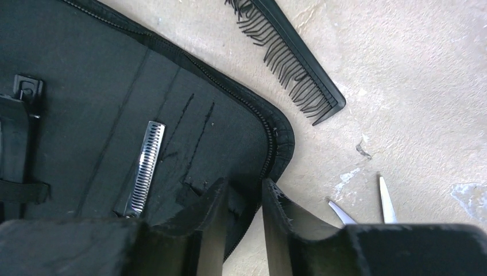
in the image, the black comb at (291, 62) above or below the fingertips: Above
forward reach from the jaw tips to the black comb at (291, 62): 0.05 metres
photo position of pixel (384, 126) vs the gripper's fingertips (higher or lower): Higher
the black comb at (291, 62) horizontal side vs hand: Right
